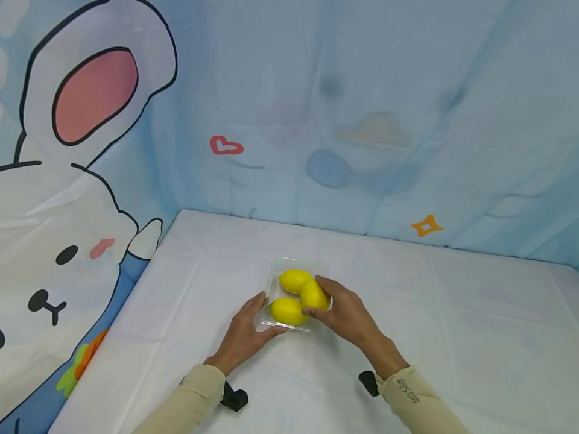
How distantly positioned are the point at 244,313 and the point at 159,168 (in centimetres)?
39.7

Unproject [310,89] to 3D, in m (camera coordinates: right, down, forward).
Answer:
(0.034, -0.235, 0.498)

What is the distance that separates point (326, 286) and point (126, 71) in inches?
20.59

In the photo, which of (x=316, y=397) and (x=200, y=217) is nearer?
(x=316, y=397)

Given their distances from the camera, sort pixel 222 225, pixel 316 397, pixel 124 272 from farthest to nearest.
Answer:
pixel 222 225, pixel 124 272, pixel 316 397

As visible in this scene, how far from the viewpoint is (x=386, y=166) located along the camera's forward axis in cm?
59.2

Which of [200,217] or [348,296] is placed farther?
[200,217]

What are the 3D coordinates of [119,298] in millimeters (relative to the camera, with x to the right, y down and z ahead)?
(-357, 190, 588)

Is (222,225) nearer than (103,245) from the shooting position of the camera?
No

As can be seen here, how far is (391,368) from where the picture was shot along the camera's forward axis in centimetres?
42.7

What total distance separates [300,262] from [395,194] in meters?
0.27

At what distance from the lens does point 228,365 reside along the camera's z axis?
1.554ft

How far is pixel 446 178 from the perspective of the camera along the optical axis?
0.60 metres

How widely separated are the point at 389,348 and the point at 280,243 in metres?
0.38

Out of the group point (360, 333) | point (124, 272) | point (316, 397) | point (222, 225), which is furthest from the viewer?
point (222, 225)

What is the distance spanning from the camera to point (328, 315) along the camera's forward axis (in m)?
0.52

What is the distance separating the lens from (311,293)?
0.57 m

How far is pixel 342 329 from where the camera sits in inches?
19.10

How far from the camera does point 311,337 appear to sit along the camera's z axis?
60.9 cm

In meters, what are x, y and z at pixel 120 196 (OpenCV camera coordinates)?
(-0.311, -0.041, 0.516)

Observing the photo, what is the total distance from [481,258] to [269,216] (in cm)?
54.2

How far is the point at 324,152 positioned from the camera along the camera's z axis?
0.59 meters

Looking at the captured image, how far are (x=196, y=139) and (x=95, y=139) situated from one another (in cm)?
20.6
